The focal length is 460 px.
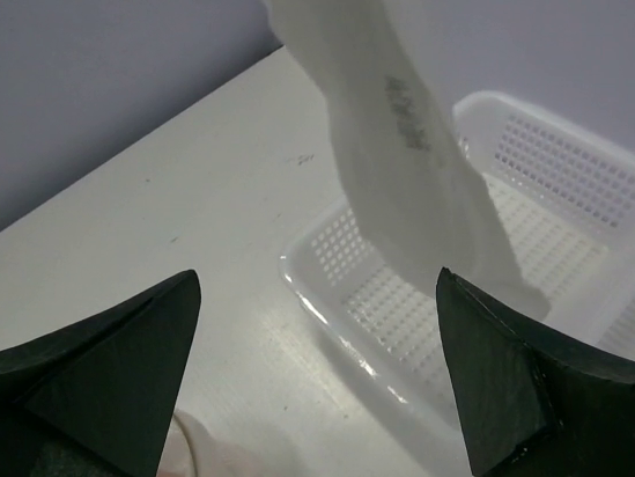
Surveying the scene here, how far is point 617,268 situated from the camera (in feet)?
1.416

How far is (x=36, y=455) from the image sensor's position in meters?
0.072

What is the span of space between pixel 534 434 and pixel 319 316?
342 millimetres

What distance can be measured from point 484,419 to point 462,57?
534 millimetres

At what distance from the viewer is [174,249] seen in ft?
2.021

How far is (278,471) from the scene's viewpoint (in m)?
0.447

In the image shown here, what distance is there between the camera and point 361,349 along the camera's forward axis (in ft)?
1.291

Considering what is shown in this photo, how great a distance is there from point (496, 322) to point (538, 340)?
0.038ft

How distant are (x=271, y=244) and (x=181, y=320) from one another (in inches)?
18.19

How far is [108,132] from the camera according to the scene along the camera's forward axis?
75.2 cm

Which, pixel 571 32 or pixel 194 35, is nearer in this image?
pixel 571 32

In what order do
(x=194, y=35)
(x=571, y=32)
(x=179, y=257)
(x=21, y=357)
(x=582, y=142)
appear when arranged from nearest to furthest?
(x=21, y=357) < (x=571, y=32) < (x=582, y=142) < (x=179, y=257) < (x=194, y=35)

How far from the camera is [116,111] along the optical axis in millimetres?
741

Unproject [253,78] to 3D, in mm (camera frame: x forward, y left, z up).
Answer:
(794, 112, 282)

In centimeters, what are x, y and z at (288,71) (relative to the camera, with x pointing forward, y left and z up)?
(78.8, 5.0, 29.3)

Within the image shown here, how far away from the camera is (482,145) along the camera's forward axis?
56.3cm

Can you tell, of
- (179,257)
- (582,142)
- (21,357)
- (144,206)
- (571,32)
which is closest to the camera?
(21,357)

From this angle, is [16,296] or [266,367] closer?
[266,367]

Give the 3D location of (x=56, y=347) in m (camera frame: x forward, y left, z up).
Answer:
(0.086, 0.049, -0.020)

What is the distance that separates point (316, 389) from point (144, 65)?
57.2 centimetres

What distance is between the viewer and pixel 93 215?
67.5 cm

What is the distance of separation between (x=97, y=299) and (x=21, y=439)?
579mm

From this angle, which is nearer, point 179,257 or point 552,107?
point 552,107
